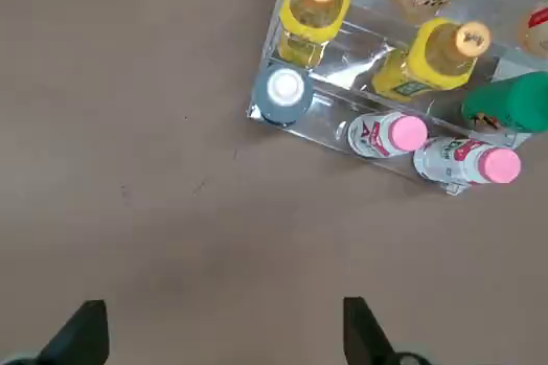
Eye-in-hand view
Does the end effector have to travel left to line up with the green bottle?
Options: No | Yes
-> No
Distance from the end of the fingers to the cap at (409,129), please.
Options: 8 cm | 75 cm | 35 cm | 17 cm
-> 35 cm
Before grasping, in my camera's picture, do I need to go up or down to point straight at the green bottle?
Options: up | down
-> up
